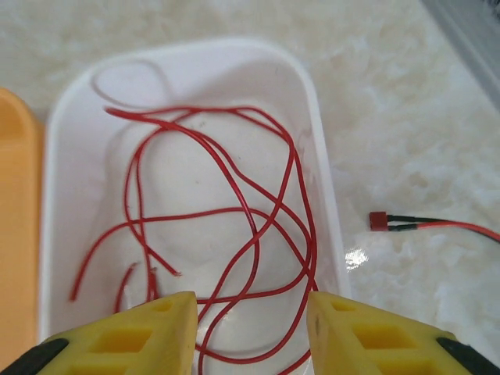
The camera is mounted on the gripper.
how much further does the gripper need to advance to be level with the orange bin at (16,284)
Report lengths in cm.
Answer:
Around 10.9 cm forward.
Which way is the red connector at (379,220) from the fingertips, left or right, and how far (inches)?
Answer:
Looks like 3.5 in to the right.
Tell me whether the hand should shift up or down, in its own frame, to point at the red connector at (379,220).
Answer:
Move down.
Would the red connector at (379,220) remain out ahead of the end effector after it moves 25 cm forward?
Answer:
no
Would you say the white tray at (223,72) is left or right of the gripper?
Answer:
Left, no doubt.
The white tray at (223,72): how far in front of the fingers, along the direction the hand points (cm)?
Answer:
Approx. 15.5 cm.
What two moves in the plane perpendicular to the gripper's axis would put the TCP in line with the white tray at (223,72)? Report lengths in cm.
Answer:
Shift 1.8 cm to the left and 5.4 cm up.
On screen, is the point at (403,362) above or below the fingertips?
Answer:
In the 2D image, the point at (403,362) is below the fingertips.
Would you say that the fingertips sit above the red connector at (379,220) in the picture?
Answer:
No.
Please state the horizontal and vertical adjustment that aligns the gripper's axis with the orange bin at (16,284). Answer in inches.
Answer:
The alignment correction needed for the orange bin at (16,284) in the gripper's own frame is 7.0 in to the left and 3.6 in down.
